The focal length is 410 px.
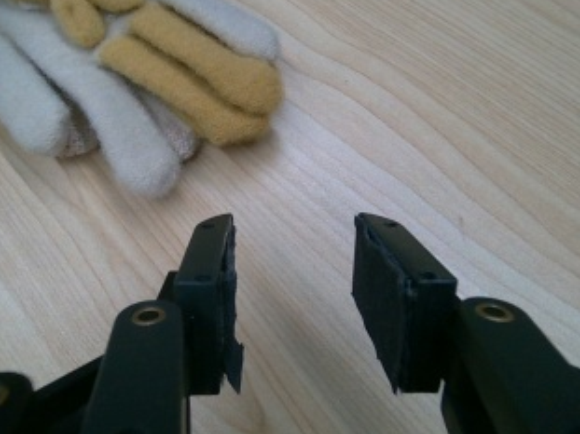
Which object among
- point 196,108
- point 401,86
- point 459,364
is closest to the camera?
point 459,364

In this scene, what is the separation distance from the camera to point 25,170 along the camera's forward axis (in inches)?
6.11

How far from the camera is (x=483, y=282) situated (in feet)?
0.49

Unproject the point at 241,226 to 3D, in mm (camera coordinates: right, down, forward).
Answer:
(-18, 3, 151)

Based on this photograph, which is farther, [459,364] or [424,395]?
[424,395]

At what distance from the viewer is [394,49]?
0.19m

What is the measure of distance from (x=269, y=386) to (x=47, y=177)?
117 millimetres

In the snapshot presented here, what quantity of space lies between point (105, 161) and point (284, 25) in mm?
104

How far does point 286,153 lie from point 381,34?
7.8cm

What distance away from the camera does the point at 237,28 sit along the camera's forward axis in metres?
0.15

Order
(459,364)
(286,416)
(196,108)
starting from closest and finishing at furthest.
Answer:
1. (459,364)
2. (286,416)
3. (196,108)

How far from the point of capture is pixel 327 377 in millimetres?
133

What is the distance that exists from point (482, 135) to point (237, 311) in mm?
122

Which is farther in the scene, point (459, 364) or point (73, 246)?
point (73, 246)

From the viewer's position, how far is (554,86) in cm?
18.4

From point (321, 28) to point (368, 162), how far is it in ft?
0.24

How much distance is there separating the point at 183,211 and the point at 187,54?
5.8cm

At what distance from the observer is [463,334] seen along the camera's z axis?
0.07m

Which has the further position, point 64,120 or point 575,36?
point 575,36

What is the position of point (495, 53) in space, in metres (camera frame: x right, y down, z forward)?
(0.092, -0.074, 0.190)

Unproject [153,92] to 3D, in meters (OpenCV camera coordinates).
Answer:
(-0.051, -0.047, 0.149)

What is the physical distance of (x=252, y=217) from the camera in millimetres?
153

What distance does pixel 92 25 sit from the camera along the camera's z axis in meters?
0.15
